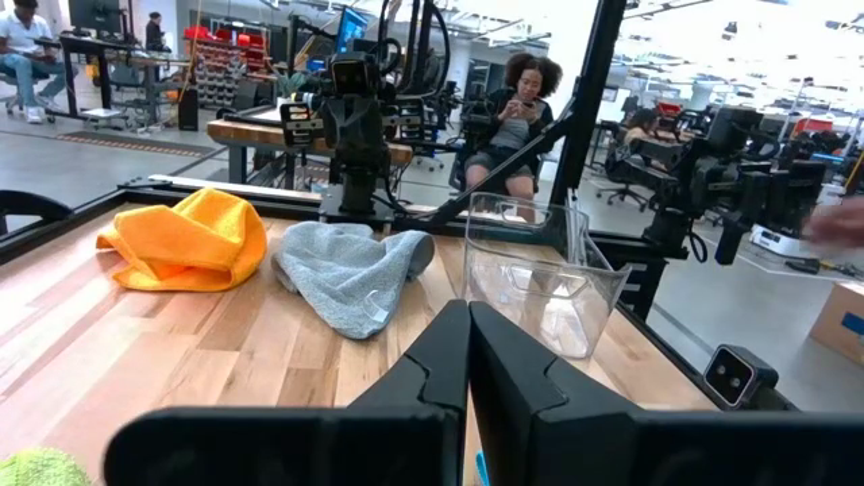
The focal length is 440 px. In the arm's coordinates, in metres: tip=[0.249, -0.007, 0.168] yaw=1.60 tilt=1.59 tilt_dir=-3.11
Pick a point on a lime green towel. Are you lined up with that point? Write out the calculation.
Lime green towel: pixel (37, 466)
Spot straight below the gripper: below the picture
Offset right in the picture ~ -0.184 m
Offset up in the picture ~ 0.067 m
Picture right, in the arm's axes = (cos(yaw), sin(yaw)) = (cos(1.60), sin(1.60)) = (-0.029, 1.000)
Picture up, in the arm's axes = (-sin(yaw), cos(yaw)) = (-1.000, -0.029)
Move = offset right * picture right + offset up * picture up = -0.184 * (-0.029, 1.000) + 0.067 * (-1.000, -0.029) = (-0.062, -0.186) m
Target = tip + move = (0.249, -0.007) + (-0.062, -0.186) = (0.187, -0.193) m
Length of the move = sqrt((-0.062)**2 + (-0.186)**2) = 0.196 m
Lined up (within 0.02 m)? 0.196 >= 0.02, so no
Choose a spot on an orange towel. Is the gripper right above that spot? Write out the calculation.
Orange towel: pixel (191, 245)
Spot straight below the gripper: below the picture
Offset right in the picture ~ -0.252 m
Offset up in the picture ~ 0.337 m
Picture right, in the arm's axes = (cos(yaw), sin(yaw)) = (cos(1.60), sin(1.60)) = (-0.029, 1.000)
Picture up, in the arm's axes = (-sin(yaw), cos(yaw)) = (-1.000, -0.029)
Move = offset right * picture right + offset up * picture up = -0.252 * (-0.029, 1.000) + 0.337 * (-1.000, -0.029) = (-0.330, -0.262) m
Target = tip + move = (0.249, -0.007) + (-0.330, -0.262) = (-0.081, -0.269) m
Length of the move = sqrt((-0.330)**2 + (-0.262)**2) = 0.421 m
Lined up (within 0.02 m)? 0.421 >= 0.02, so no
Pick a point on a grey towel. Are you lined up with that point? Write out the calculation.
Grey towel: pixel (346, 270)
Spot straight below the gripper: below the picture
Offset right in the picture ~ -0.093 m
Offset up in the picture ~ 0.374 m
Picture right, in the arm's axes = (cos(yaw), sin(yaw)) = (cos(1.60), sin(1.60)) = (-0.029, 1.000)
Picture up, in the arm's axes = (-sin(yaw), cos(yaw)) = (-1.000, -0.029)
Move = offset right * picture right + offset up * picture up = -0.093 * (-0.029, 1.000) + 0.374 * (-1.000, -0.029) = (-0.371, -0.104) m
Target = tip + move = (0.249, -0.007) + (-0.371, -0.104) = (-0.122, -0.111) m
Length of the move = sqrt((-0.371)**2 + (-0.104)**2) = 0.385 m
Lined up (within 0.02 m)? 0.385 >= 0.02, so no
